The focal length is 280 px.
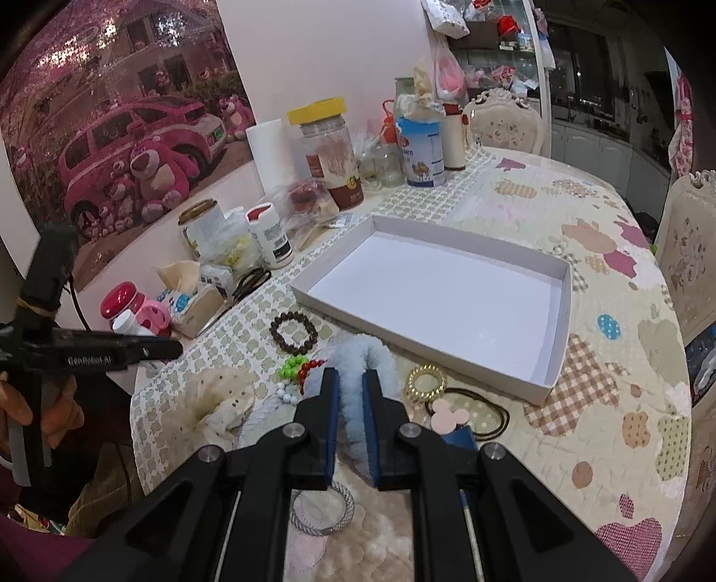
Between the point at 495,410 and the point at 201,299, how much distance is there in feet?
1.386

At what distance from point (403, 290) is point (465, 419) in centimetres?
18.8

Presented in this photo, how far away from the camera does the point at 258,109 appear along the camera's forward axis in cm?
47.1

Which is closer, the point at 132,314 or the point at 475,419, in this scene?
the point at 475,419

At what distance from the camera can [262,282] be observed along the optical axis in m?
0.432

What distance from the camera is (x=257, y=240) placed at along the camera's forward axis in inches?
17.11

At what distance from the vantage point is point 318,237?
51.8 cm

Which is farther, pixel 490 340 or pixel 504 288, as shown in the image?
pixel 504 288

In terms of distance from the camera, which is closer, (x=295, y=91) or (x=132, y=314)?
(x=132, y=314)

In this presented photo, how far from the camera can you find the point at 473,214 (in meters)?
0.458

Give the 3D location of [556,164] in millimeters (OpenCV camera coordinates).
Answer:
(714, -479, 623)

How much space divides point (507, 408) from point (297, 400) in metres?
0.209

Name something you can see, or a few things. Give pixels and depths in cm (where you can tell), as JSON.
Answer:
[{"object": "desk", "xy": [603, 402]}, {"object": "silver mesh bangle", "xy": [322, 508]}, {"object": "brown bead bracelet", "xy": [293, 331]}, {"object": "fluffy blue scrunchie", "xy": [358, 353], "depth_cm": 12.0}, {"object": "white tray", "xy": [447, 291], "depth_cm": 33.3}, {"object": "pink charm", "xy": [447, 414], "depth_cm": 21.8}]

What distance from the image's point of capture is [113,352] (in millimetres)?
130

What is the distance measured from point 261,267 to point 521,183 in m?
0.640

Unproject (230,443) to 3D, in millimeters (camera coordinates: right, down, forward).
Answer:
(-122, 145, 247)

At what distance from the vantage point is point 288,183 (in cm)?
50.1

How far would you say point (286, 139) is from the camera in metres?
0.495
